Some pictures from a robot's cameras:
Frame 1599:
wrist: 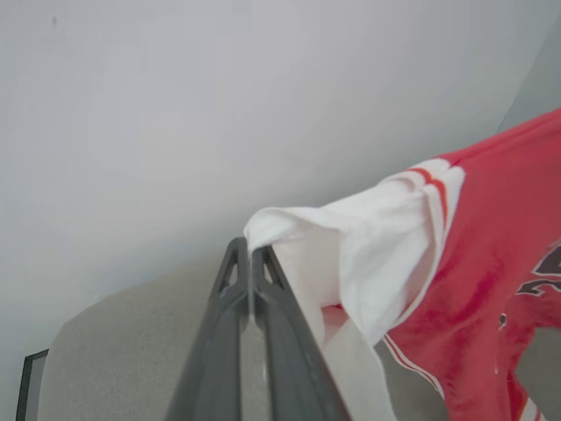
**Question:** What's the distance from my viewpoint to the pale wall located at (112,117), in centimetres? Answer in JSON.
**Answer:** {"answer_cm": 36.2}

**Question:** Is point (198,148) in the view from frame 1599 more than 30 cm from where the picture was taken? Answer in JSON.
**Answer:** {"answer": true}

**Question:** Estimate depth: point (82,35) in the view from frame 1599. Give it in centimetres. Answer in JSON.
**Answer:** {"answer_cm": 29.3}

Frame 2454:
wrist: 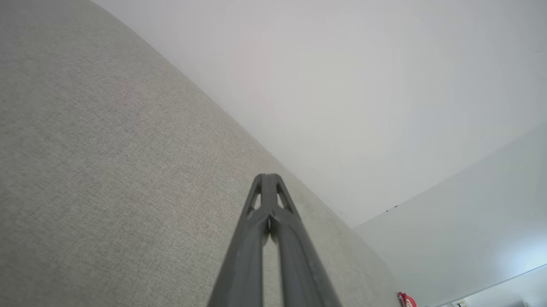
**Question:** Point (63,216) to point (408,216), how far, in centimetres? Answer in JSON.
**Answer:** {"answer_cm": 100.6}

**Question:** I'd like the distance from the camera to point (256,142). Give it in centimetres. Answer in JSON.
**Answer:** {"answer_cm": 46.1}

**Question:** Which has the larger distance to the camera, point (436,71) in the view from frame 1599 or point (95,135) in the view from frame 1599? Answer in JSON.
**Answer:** {"answer": "point (436,71) in the view from frame 1599"}

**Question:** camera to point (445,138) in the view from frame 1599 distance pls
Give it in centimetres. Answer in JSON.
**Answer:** {"answer_cm": 64.5}

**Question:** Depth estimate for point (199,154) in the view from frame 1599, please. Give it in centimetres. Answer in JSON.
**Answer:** {"answer_cm": 44.7}

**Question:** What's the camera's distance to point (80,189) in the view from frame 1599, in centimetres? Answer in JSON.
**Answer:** {"answer_cm": 40.9}

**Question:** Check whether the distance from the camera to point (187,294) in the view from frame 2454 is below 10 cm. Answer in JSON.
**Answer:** {"answer": false}

